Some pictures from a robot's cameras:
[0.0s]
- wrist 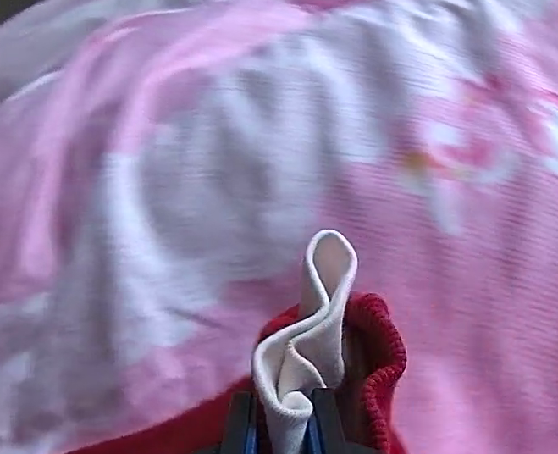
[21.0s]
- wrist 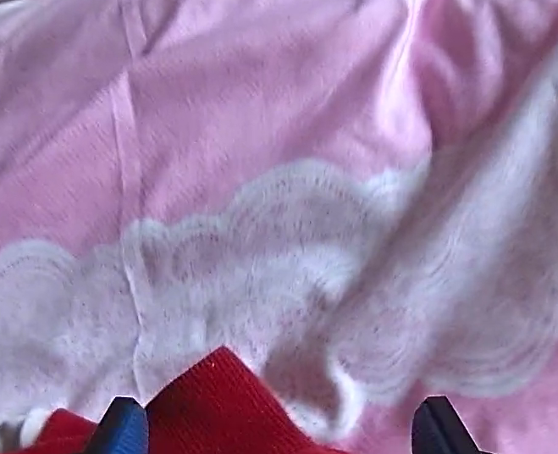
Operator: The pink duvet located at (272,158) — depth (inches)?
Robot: 10 inches
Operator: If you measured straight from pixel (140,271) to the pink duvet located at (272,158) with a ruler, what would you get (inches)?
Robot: 3 inches
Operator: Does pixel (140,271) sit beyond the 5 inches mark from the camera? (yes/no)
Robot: yes
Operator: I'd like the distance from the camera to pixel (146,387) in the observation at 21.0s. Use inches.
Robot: 9 inches
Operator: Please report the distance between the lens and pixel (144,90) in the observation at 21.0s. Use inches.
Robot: 11 inches
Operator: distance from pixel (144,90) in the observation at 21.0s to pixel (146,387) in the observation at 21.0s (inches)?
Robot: 6 inches
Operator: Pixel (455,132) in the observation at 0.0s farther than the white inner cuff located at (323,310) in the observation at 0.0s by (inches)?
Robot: 5 inches
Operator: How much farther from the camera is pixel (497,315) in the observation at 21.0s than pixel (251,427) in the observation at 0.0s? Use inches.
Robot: 4 inches
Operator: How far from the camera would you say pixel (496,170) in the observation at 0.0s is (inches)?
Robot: 10 inches
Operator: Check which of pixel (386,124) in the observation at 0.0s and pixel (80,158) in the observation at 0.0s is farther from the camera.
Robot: pixel (80,158) in the observation at 0.0s
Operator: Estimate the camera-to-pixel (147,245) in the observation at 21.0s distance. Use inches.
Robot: 10 inches
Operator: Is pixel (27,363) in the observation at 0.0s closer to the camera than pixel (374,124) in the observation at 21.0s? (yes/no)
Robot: no
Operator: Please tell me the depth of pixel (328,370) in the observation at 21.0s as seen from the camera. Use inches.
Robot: 8 inches
